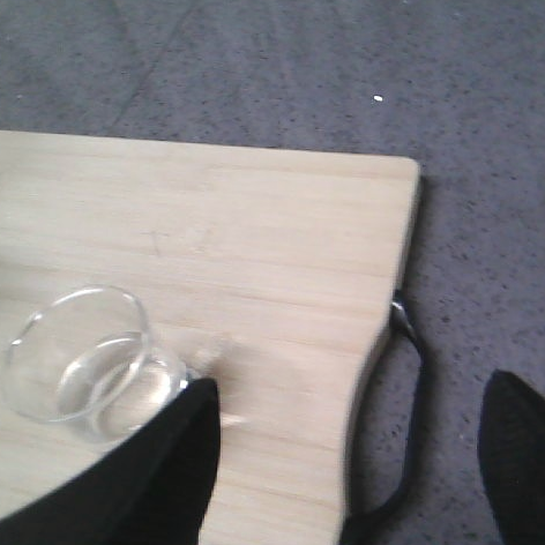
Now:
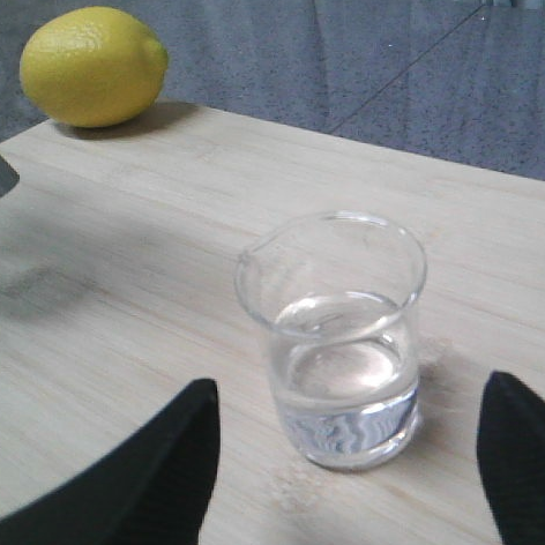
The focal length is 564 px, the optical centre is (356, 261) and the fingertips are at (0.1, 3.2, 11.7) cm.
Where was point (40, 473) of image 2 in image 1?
out of view
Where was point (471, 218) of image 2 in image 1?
[241, 206]
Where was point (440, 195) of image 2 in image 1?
[214, 186]
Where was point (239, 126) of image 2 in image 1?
[19, 146]
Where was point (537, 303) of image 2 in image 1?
[295, 279]
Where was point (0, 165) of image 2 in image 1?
out of view
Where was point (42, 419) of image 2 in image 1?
out of view
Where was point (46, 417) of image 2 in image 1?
out of view
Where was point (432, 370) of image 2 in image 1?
[217, 364]
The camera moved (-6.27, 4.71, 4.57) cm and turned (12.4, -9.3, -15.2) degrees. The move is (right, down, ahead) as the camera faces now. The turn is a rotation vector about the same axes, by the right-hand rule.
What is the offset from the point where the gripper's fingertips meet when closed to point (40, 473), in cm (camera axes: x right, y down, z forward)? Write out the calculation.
Same point in image 1: out of view, so can't triangulate
Depth by eye ~ 16.7 cm
Right of the camera ~ -9.2 cm
Down from the camera ~ 6.2 cm
From the fingertips = (right, down, depth) - fingertips = (-9.2, 6.2, 16.7) - (0.1, 3.2, 11.7) = (-9.3, 3.0, 5.0) cm
Is that point where the fingertips would close? no
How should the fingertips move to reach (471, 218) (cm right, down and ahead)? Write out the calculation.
Same point in image 1: (241, 206)
Lens distortion: small
Without the rotation = (241, 206) rotated by (-12.4, 9.3, 15.2) degrees = (335, 312)
Shift in x = 335 - 471 = -136 px
Pixels from centre = 335 - 356 = -21 px
Depth = (focal length * move right - pixels from centre * move ahead) / shift = (564 * (-6.27) - (-21) * 4.57) / (-136) = (-3536.28 - (-95.97)) / (-136) = -3440.31 / (-136) = 25.3 cm
Right of the camera = (x - centre x) * depth / focal length = (471 - 356) * 25.3 / 564 = 5.2 cm
Down from the camera = (y - centre y) * depth / focal length = (218 - 261) * 25.3 / 564 = -1.9 cm
From the fingertips = (right, down, depth) - fingertips = (5.2, -1.9, 25.3) - (0.1, 3.2, 11.7) = (5.1, -5.1, 13.6) cm
Is that point where the fingertips would close? no
